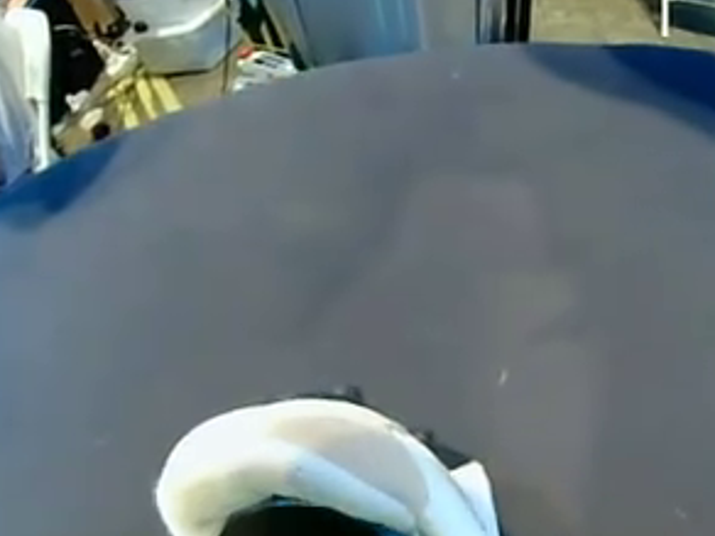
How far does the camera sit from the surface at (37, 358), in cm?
About 26.9 centimetres.

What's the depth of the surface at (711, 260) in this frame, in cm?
About 20.9 centimetres.

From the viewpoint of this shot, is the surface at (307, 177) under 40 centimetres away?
Yes.

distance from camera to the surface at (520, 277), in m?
About 0.224 metres.

